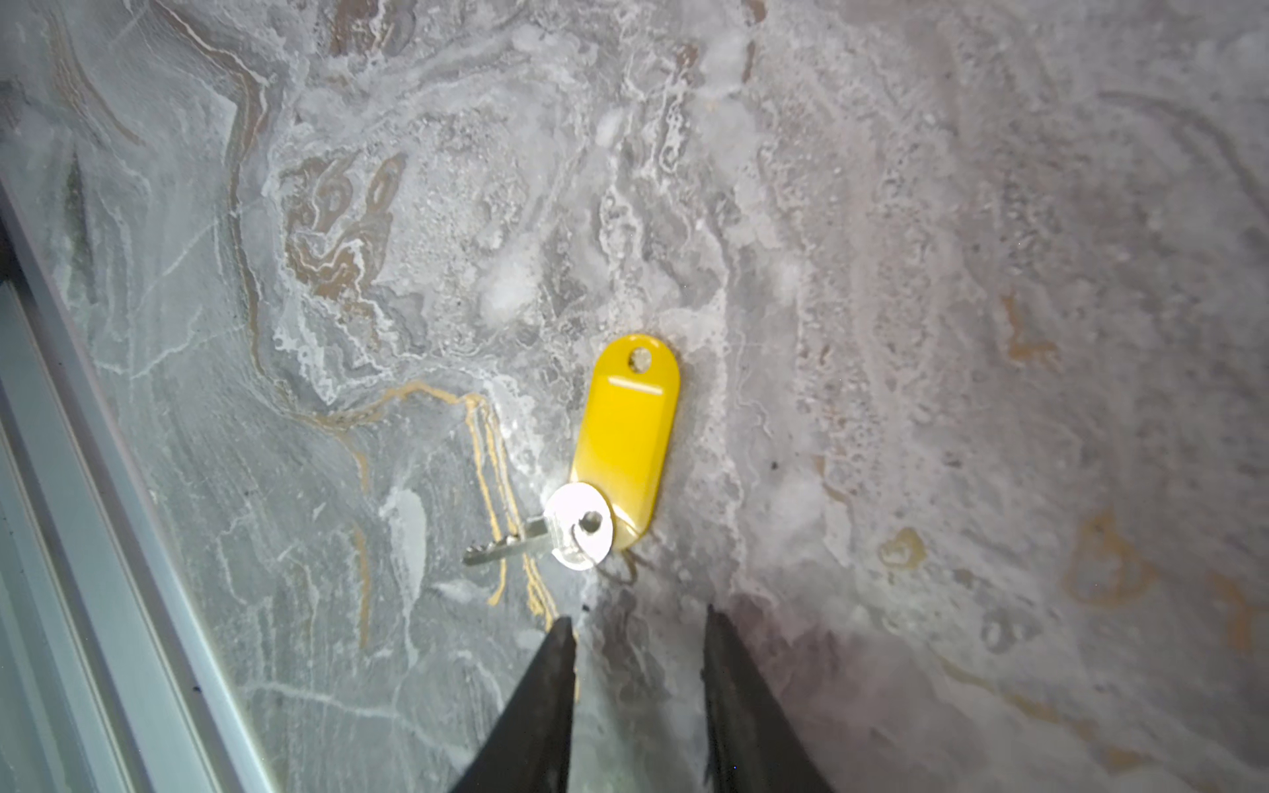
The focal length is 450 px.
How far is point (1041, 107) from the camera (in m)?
0.095
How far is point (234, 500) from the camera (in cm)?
13.8
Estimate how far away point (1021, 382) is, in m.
0.090
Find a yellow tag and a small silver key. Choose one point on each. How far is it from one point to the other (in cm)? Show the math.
Yellow tag: at (632, 400), depth ≈ 10.5 cm
Small silver key: at (570, 530), depth ≈ 10.7 cm
Offset across the image ≈ 3.3 cm
Depth offset = 10.7 - 10.5 = 0.2 cm
Total distance = √(offset across the image² + depth offset²) = √(3.3² + 0.2²) = 3.3 cm
